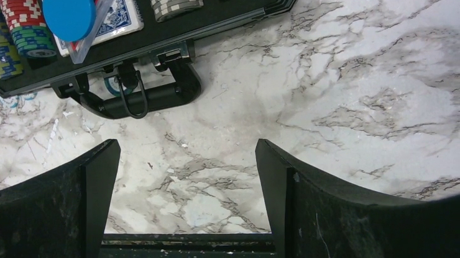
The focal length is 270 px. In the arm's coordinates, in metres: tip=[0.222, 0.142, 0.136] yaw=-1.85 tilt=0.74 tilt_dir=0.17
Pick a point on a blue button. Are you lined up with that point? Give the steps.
Blue button: pixel (69, 7)
Spot straight below the gripper: (240, 104)
Gap right in the image ≈ -0.119 m
Gap up in the image ≈ 0.086 m
Image right, in the arm's axes = (cos(yaw), sin(yaw)) = (cos(-1.85), sin(-1.85)) = (-0.276, -0.961)
Image up, in the arm's axes = (-sin(yaw), cos(yaw)) = (0.961, -0.276)
Move = gap right × image right + gap up × image up = -0.119 × (-0.276, -0.961) + 0.086 × (0.961, -0.276) = (0.115, 0.091) m
Target = tip + move = (0.222, 0.142) + (0.115, 0.091) = (0.337, 0.233) m
Length of the move = √(0.115² + 0.091²) = 0.147 m
Lined up (within 0.02 m)? 0.147 ≥ 0.02, so no
